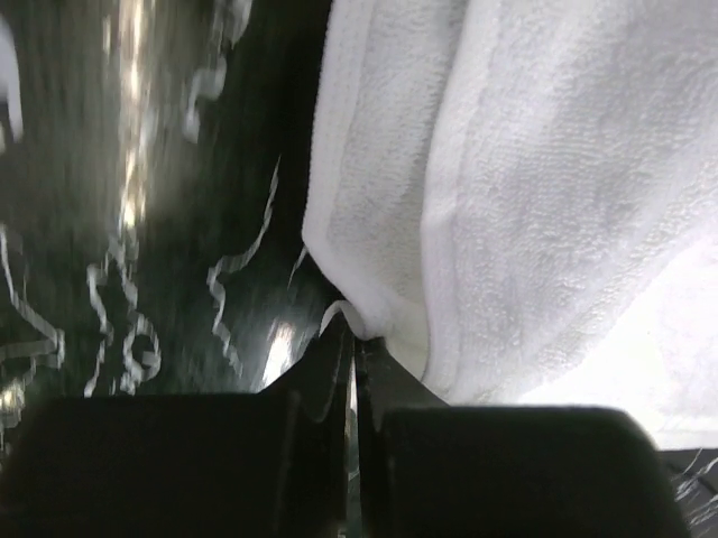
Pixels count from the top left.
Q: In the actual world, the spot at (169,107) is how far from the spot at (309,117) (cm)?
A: 3.3
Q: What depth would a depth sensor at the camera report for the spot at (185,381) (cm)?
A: 15.7
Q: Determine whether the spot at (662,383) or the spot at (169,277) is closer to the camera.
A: spot at (169,277)
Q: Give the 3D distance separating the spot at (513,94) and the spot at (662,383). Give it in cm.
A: 18.1
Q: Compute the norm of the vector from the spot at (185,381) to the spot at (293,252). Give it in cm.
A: 6.7
